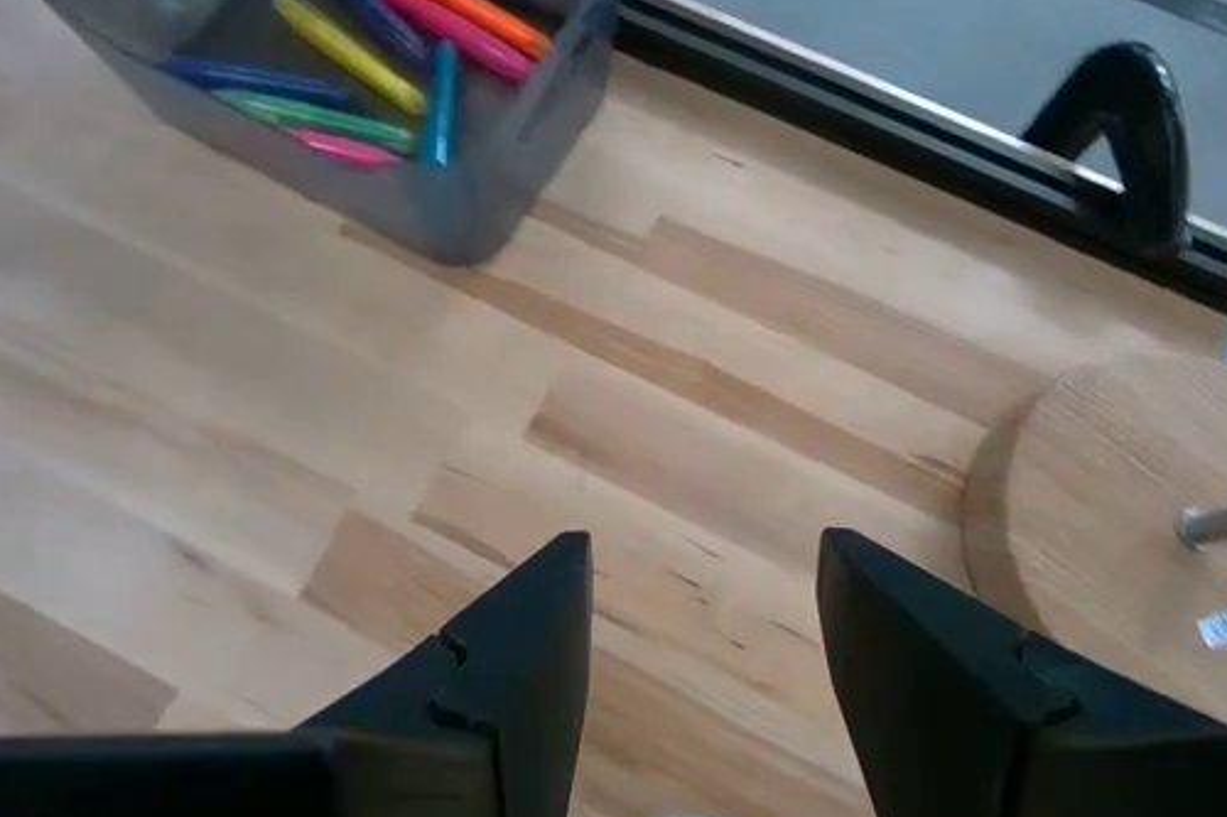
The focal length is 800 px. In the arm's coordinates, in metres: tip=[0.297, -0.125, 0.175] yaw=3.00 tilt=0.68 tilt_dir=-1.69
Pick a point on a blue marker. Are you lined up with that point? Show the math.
Blue marker: at (305, 92)
Spot straight below the gripper: (673, 640)
Offset right in the image ≈ -0.157 m
Offset up in the image ≈ 0.225 m
Image right, in the arm's axes = (cos(yaw), sin(yaw)) = (cos(3.00), sin(3.00)) = (-0.990, 0.141)
Image up, in the arm's axes = (-sin(yaw), cos(yaw)) = (-0.141, -0.990)
Move = offset right × image right + offset up × image up = -0.157 × (-0.990, 0.141) + 0.225 × (-0.141, -0.990) = (0.124, -0.245) m
Goal = tip + move = (0.297, -0.125) + (0.124, -0.245) = (0.421, -0.370) m
Distance to move = √(0.124² + (-0.245)²) = 0.275 m
Lined up (within 0.02 m)? 0.275 ≥ 0.02, so no
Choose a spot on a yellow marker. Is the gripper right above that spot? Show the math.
Yellow marker: at (315, 28)
Spot straight below the gripper: (673, 640)
Offset right in the image ≈ -0.157 m
Offset up in the image ≈ 0.259 m
Image right, in the arm's axes = (cos(yaw), sin(yaw)) = (cos(3.00), sin(3.00)) = (-0.990, 0.141)
Image up, in the arm's axes = (-sin(yaw), cos(yaw)) = (-0.141, -0.990)
Move = offset right × image right + offset up × image up = -0.157 × (-0.990, 0.141) + 0.259 × (-0.141, -0.990) = (0.119, -0.279) m
Goal = tip + move = (0.297, -0.125) + (0.119, -0.279) = (0.416, -0.404) m
Distance to move = √(0.119² + (-0.279)²) = 0.303 m
Lined up (within 0.02 m)? 0.303 ≥ 0.02, so no
